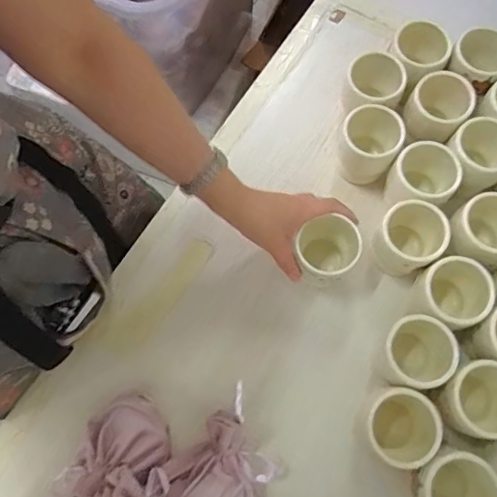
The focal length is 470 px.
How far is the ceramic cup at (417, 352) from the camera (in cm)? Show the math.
Edges: (378, 356), (459, 356)
Real size ≈ 8.9 cm
Size in the image = 459 - 378 = 81 px
Distance from the camera = focal length × real size / size in the image = 470 × 8.9 / 81 = 51.6 cm
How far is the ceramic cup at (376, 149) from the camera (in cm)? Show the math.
Edges: (367, 104), (367, 184)
Real size ≈ 10.3 cm
Size in the image = 184 - 104 = 80 px
Distance from the camera = focal length × real size / size in the image = 470 × 10.3 / 80 = 60.5 cm
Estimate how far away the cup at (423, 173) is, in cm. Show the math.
Edges: (386, 175), (462, 175)
Real size ≈ 9.5 cm
Size in the image = 462 - 386 = 76 px
Distance from the camera = focal length × real size / size in the image = 470 × 9.5 / 76 = 58.8 cm
